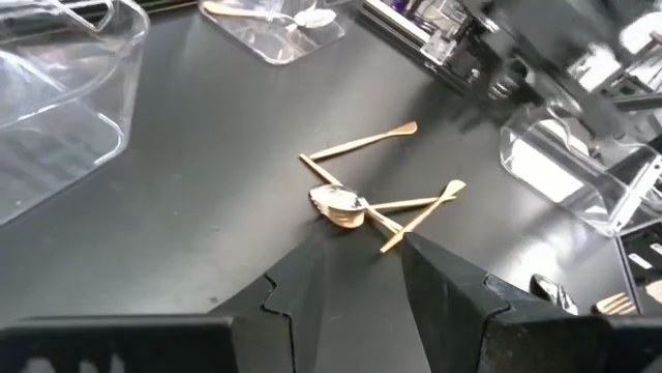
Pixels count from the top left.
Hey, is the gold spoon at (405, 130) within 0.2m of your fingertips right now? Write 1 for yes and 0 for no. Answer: 0
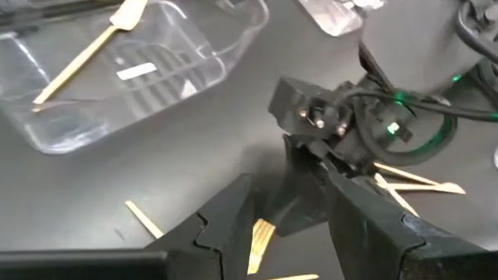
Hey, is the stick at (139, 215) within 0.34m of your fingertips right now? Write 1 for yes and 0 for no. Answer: 1
